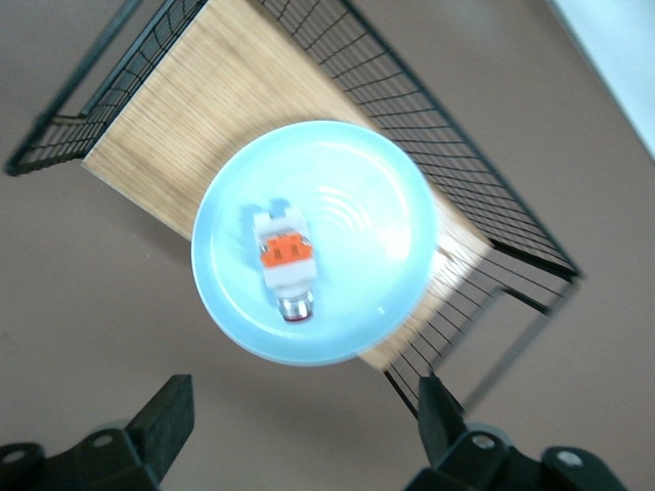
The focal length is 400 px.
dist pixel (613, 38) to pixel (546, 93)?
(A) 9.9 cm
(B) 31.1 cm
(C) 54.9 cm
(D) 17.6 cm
A
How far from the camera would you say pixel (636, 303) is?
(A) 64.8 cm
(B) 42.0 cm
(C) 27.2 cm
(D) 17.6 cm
A
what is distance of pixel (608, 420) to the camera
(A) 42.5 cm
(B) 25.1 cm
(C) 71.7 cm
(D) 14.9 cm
C
